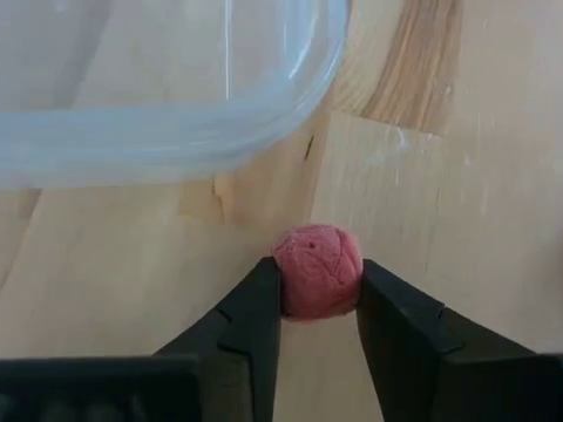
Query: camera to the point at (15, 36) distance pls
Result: Looks like 135 millimetres.
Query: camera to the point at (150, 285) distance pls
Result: Looks like 119 millimetres.
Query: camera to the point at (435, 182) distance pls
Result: Looks like 132 millimetres.
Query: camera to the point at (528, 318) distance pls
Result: Looks like 122 millimetres.
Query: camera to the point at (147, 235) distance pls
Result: Looks like 122 millimetres.
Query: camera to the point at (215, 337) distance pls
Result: Looks like 63 millimetres.
